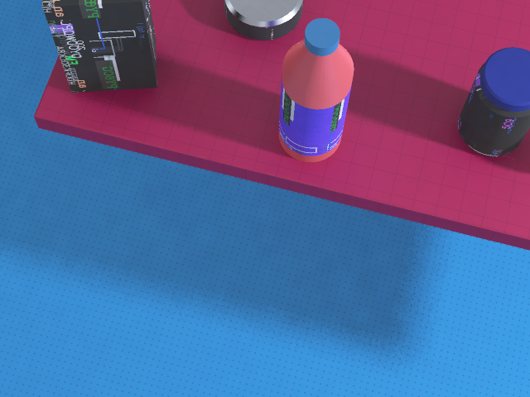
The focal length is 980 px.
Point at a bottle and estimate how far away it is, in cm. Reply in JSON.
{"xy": [315, 93], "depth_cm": 87.2}
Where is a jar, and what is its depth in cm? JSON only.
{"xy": [498, 104], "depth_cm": 91.3}
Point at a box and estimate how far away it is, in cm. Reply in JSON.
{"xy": [104, 43], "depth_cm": 94.3}
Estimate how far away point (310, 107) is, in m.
0.893
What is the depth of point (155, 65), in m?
1.017
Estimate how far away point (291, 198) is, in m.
1.694
